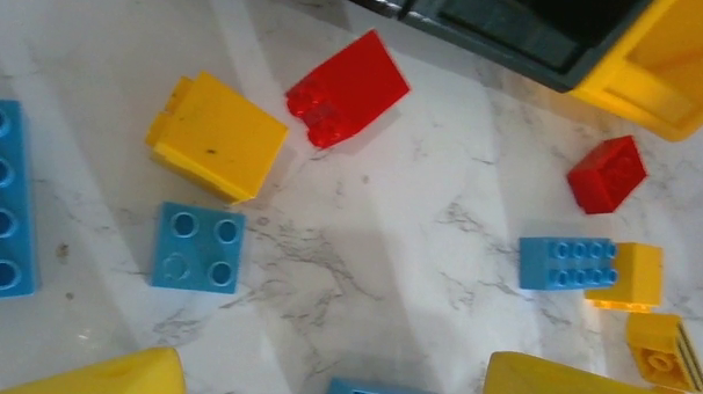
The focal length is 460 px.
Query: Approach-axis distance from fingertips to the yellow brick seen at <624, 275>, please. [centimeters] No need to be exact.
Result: approximately 16 cm
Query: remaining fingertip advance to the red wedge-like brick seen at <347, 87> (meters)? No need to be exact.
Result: approximately 0.12 m
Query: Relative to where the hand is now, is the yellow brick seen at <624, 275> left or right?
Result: right
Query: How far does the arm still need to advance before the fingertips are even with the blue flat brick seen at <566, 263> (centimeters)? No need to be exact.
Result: approximately 15 cm
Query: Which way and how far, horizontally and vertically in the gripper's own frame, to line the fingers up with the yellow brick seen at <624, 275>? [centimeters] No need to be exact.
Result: 18 cm right / 9 cm down
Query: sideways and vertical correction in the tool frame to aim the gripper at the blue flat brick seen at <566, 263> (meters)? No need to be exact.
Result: 0.13 m right / 0.07 m down
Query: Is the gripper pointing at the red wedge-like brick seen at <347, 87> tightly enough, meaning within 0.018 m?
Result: no
